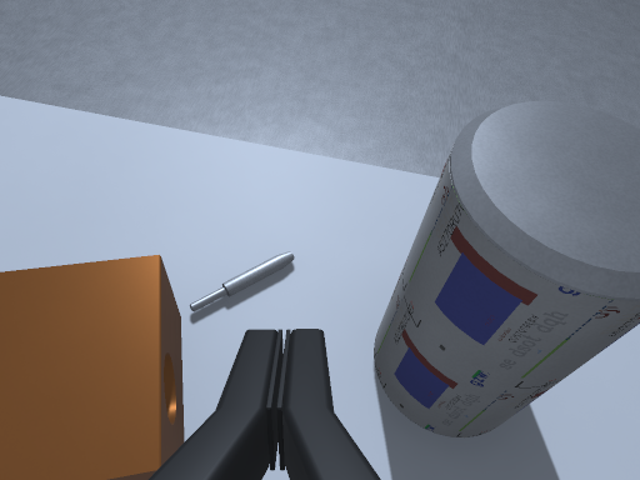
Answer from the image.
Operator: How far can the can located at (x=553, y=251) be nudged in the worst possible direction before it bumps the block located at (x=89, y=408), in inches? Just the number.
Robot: 3.2
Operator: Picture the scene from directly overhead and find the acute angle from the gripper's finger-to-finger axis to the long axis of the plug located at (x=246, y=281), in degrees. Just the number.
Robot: 36
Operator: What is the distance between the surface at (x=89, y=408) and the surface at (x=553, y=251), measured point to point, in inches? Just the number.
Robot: 5.4
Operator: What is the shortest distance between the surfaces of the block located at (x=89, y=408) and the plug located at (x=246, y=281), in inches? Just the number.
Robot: 0.2
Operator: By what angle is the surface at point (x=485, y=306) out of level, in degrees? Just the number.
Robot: 90
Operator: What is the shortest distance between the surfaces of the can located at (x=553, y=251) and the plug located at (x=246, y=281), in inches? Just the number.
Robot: 2.1
